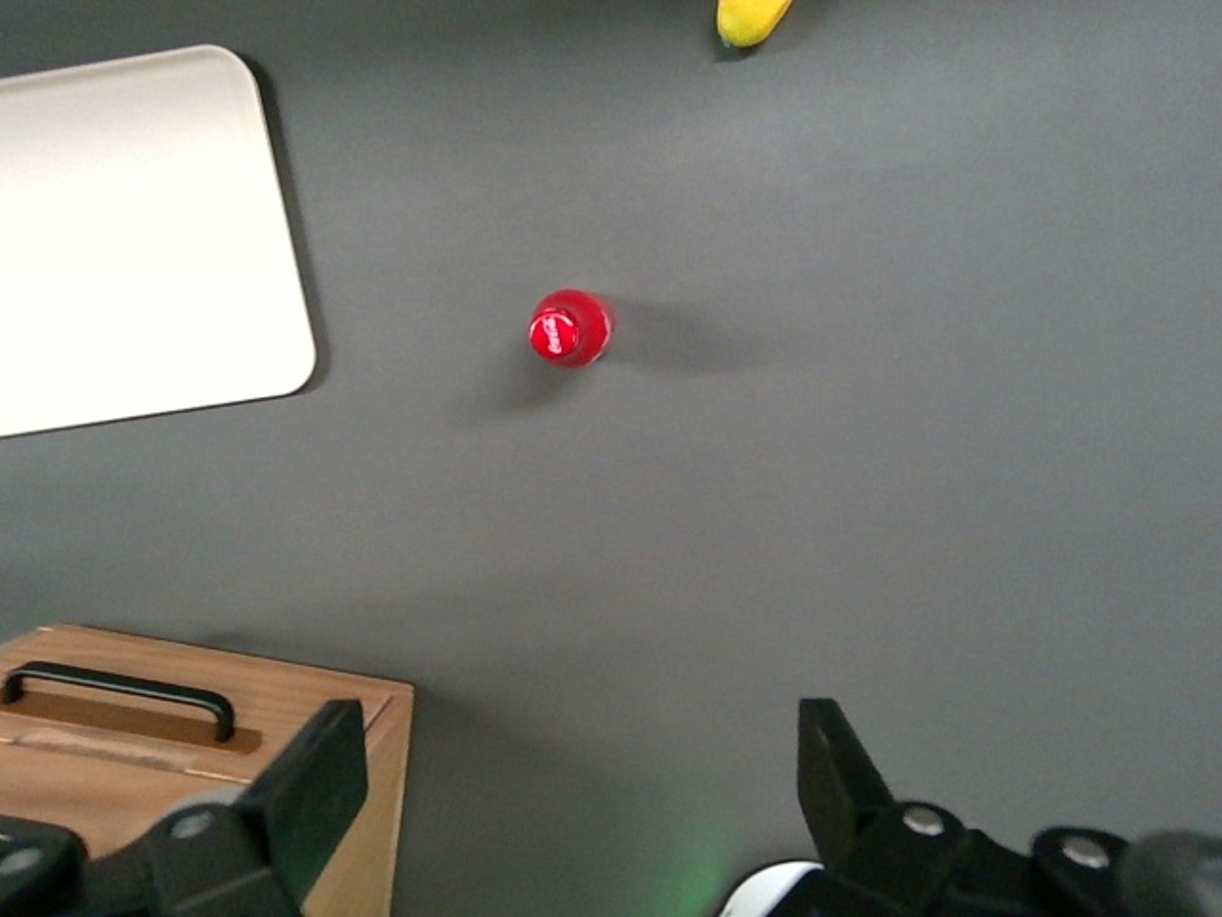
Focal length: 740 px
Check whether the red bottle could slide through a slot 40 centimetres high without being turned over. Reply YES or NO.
YES
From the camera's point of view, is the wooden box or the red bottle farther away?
the wooden box
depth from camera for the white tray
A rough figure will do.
58 centimetres
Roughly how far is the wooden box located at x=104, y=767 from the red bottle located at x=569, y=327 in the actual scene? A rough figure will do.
43 centimetres
